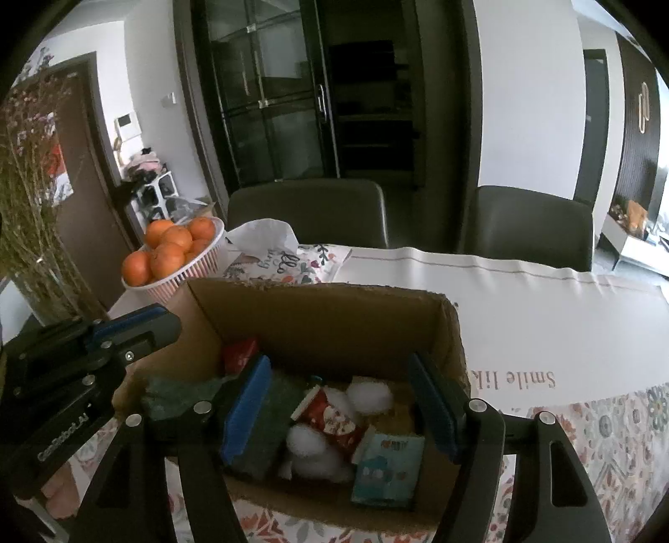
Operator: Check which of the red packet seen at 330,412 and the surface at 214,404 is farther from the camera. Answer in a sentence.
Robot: Between the red packet seen at 330,412 and the surface at 214,404, the more distant from the lens is the red packet seen at 330,412.
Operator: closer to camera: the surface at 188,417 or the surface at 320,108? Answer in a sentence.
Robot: Between the surface at 188,417 and the surface at 320,108, the one that comes first in depth is the surface at 188,417.
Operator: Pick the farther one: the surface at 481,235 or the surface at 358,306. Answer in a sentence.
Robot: Checking the surface at 481,235 against the surface at 358,306, the farther from the camera turns out to be the surface at 481,235.
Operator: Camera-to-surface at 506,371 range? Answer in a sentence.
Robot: The camera sees the surface at 506,371 at a depth of 26.2 cm.
